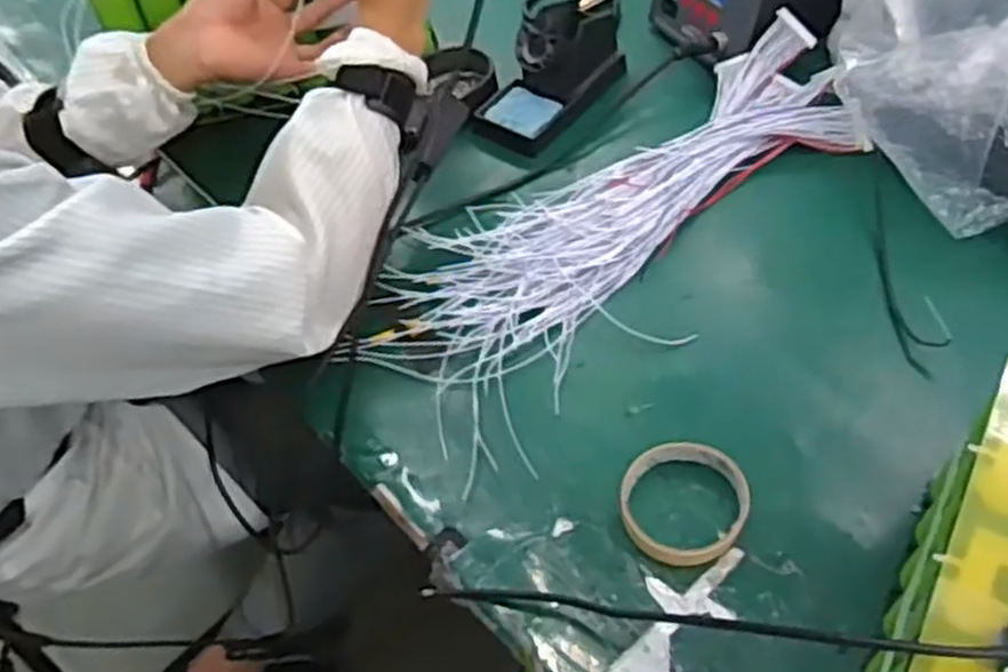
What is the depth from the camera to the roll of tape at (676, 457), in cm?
60.0
